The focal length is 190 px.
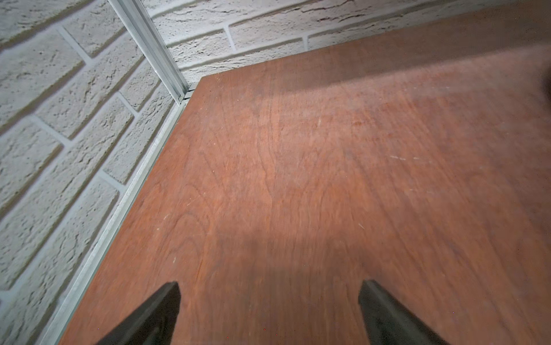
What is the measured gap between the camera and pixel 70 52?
0.831ft

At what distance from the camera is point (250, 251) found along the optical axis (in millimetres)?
162

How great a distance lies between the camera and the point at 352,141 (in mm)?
201

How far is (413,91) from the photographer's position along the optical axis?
22.1 centimetres

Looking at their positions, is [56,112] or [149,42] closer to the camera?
[56,112]

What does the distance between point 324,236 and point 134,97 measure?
38.1 centimetres

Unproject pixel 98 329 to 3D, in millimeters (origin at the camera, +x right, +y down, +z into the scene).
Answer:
(-143, 119, 159)

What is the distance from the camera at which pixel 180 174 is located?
0.243m

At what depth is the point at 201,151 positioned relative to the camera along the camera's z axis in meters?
0.257

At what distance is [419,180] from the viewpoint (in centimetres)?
16.1

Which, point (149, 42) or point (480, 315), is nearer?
point (480, 315)

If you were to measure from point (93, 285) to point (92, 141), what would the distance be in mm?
189

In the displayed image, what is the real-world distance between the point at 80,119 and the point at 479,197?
0.439m

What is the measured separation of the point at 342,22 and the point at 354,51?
0.056 meters

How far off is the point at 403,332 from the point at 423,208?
0.115 meters

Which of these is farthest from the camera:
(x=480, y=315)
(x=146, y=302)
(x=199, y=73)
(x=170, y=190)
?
(x=199, y=73)

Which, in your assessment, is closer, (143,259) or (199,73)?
(143,259)

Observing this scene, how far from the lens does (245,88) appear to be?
320mm

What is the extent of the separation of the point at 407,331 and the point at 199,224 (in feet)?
0.570

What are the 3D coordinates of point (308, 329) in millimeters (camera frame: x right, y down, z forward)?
(23, 92, 124)

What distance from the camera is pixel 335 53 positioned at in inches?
12.52

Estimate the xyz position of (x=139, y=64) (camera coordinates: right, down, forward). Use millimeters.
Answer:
(-240, -188, 352)

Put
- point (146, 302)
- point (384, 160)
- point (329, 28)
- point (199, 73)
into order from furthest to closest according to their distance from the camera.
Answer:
point (199, 73) > point (329, 28) > point (384, 160) > point (146, 302)
